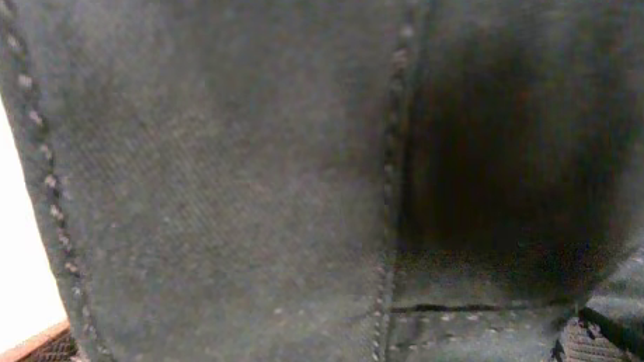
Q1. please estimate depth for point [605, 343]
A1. 8 centimeters

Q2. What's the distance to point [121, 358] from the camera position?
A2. 8 centimeters

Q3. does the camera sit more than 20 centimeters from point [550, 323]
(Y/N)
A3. N

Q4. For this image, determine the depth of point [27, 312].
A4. 11 centimeters

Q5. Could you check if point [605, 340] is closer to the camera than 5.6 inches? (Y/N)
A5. Y

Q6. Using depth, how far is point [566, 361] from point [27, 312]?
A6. 12 centimeters

